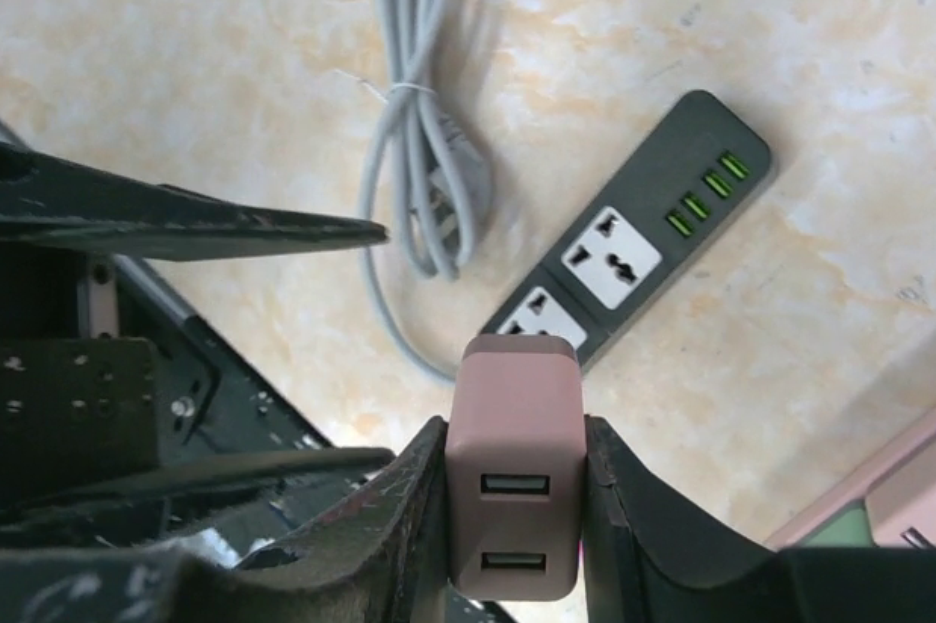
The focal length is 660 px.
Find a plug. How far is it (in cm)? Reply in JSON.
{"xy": [513, 481], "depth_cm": 12.1}
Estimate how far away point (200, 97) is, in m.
0.416
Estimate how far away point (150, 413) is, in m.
0.194
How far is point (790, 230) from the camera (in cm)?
28.8
